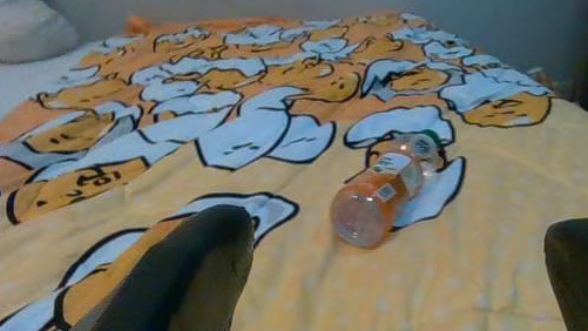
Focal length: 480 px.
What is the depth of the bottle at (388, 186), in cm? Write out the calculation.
Physical span ≈ 4.5 cm
Edge pixels: (366, 169), (407, 200)
Span in the image = sqrt((407 - 366)^2 + (200 - 169)^2) = 51 px
Depth = focal length * physical span / span in the image = 480 * 4.5 / 51 = 42.4 cm
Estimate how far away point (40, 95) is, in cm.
81.8
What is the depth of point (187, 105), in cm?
72.5
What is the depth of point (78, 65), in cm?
99.6
